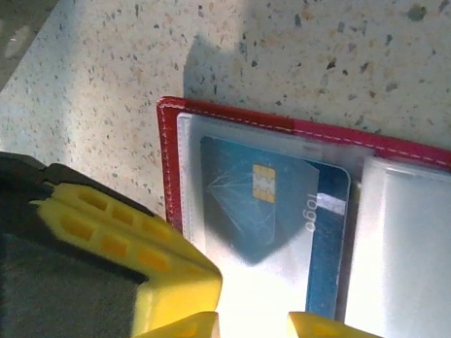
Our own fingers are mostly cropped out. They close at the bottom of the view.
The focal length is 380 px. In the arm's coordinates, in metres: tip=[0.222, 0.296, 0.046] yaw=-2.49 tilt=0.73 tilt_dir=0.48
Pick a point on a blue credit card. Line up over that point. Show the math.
Blue credit card: pixel (270, 215)
Spot straight below the gripper: (322, 275)
Gap right in the picture ≈ -0.020 m
Gap up in the picture ≈ 0.014 m
Picture right, in the arm's axes = (cos(yaw), sin(yaw)) = (cos(-2.49), sin(-2.49)) = (-0.795, -0.606)
Picture up, in the arm's axes = (-sin(yaw), cos(yaw)) = (0.606, -0.795)
Move = gap right × picture right + gap up × picture up = -0.020 × (-0.795, -0.606) + 0.014 × (0.606, -0.795) = (0.024, 0.001) m
New position = tip + move = (0.222, 0.296) + (0.024, 0.001) = (0.246, 0.297) m
Distance to move = √(0.024² + 0.001²) = 0.024 m
Already lined up (within 0.02 m)? 0.024 ≥ 0.02, so no
